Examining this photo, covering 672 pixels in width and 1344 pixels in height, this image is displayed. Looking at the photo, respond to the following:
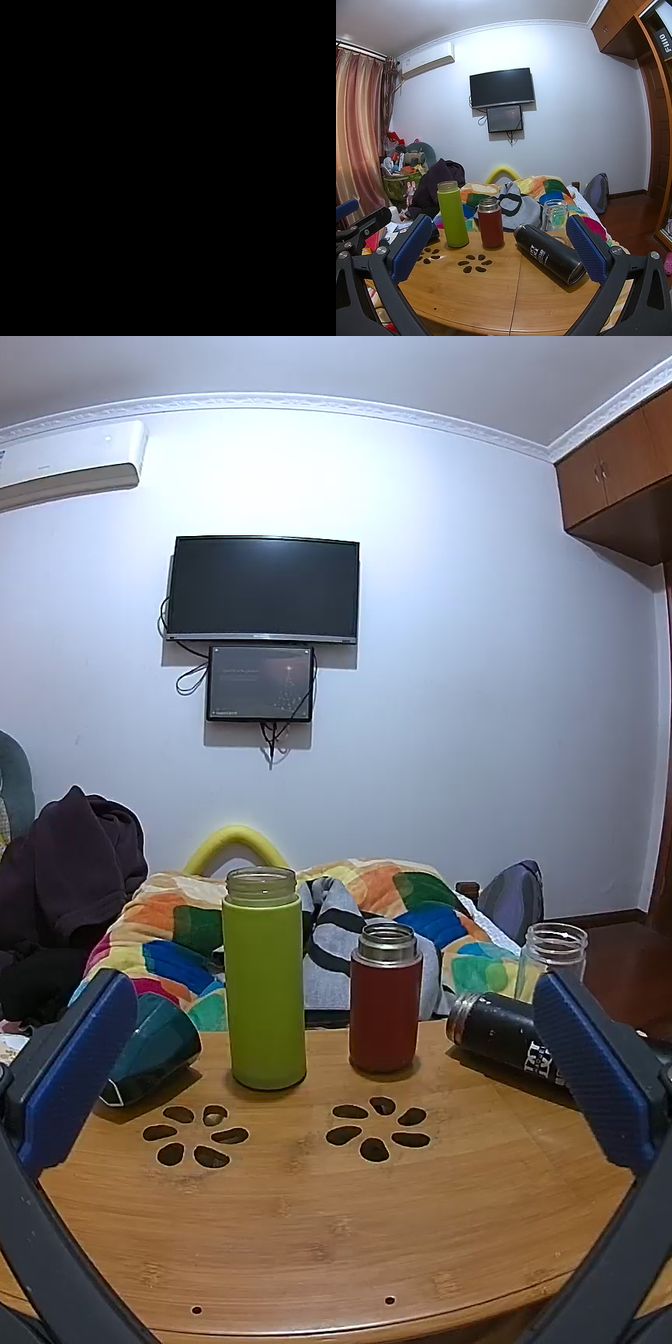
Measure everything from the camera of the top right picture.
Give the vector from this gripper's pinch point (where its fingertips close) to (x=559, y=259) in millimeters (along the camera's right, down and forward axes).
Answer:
(107, 128, 119)

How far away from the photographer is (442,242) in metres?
0.42

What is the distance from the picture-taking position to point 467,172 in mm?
2031

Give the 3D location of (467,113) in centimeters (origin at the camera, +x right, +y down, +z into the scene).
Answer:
(-44.7, -68.3, 187.9)

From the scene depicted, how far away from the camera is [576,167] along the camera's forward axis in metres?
1.85

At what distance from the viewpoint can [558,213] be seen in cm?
35.0

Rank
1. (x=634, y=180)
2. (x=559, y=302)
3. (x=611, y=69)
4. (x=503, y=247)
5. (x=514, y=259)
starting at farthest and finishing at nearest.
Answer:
(x=634, y=180) > (x=611, y=69) > (x=503, y=247) > (x=514, y=259) > (x=559, y=302)

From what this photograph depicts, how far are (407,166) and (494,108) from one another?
51.78 inches

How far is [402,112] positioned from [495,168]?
5.453 ft

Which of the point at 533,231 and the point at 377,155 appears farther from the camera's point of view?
the point at 377,155

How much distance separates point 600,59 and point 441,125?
238.4 cm

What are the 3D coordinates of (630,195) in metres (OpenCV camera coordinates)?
(1.893, 0.390, 1.812)

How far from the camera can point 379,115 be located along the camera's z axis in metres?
1.69

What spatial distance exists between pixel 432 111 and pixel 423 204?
1.40m

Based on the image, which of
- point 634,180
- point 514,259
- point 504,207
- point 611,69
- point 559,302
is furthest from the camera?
point 634,180

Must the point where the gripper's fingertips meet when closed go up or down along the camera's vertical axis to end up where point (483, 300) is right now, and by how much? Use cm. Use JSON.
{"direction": "down", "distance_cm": 19.7}

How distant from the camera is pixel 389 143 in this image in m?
1.84

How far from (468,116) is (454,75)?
629 millimetres

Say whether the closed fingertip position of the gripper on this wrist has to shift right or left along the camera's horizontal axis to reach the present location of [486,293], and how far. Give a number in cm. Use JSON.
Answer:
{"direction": "left", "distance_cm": 2.5}

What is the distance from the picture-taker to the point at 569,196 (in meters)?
0.94

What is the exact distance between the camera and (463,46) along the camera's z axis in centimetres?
169.3

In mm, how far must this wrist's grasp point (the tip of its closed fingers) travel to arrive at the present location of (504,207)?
573

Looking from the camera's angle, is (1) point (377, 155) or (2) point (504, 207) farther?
(1) point (377, 155)

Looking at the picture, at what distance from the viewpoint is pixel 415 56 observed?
1.65 metres

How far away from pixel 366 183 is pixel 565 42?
10.162 ft

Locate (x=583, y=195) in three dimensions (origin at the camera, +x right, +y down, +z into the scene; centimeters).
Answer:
(104.1, 34.8, 188.0)

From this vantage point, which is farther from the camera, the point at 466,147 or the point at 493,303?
the point at 466,147
